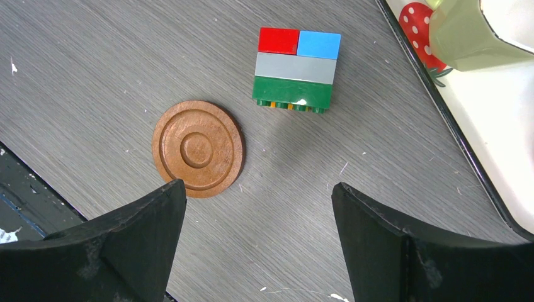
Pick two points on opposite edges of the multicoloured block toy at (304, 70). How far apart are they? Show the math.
True span ≈ 6.3 cm
Opposite edges: (255, 65), (334, 74)
Span in the image = √((334 − 255)² + (74 − 65)²) = 80 px
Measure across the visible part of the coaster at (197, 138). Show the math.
True span ≈ 10.9 cm
Opposite edges: (158, 121), (238, 174)
Span in the image = √((238 − 158)² + (174 − 121)²) = 96 px
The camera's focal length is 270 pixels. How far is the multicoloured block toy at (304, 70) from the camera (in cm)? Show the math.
Depth = focal length × true span ÷ span in the image = 270 × 6.3 ÷ 80 = 21.3 cm
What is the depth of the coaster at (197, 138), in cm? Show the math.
Depth = focal length × true span ÷ span in the image = 270 × 10.9 ÷ 96 = 30.7 cm
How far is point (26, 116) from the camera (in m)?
0.357
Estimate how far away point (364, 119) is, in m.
0.271
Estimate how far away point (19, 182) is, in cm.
37.4
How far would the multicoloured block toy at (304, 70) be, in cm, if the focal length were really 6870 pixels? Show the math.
Depth = focal length × true span ÷ span in the image = 6870 × 6.3 ÷ 80 = 541.0 cm
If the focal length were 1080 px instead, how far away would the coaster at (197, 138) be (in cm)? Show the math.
Depth = focal length × true span ÷ span in the image = 1080 × 10.9 ÷ 96 = 122.6 cm
